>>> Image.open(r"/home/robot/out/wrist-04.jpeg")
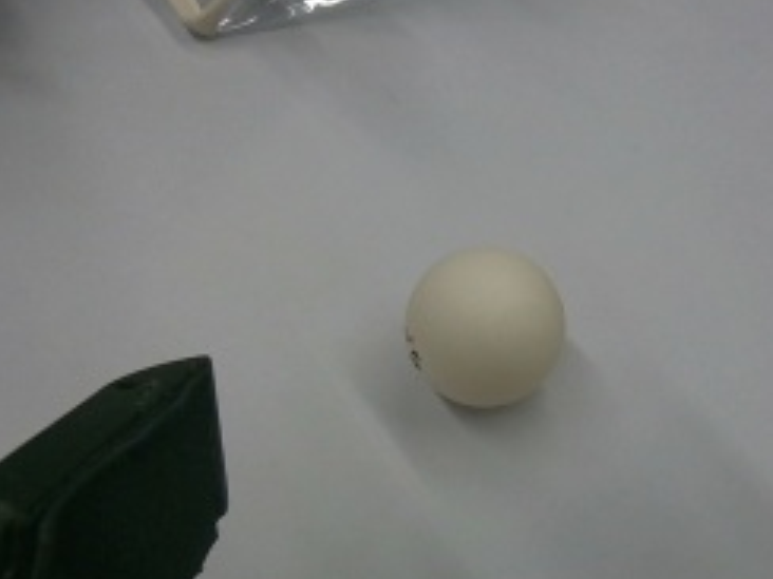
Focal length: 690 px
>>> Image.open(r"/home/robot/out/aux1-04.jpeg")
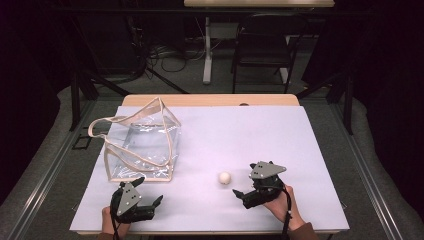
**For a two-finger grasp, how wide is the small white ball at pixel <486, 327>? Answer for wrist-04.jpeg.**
About 3.8 cm

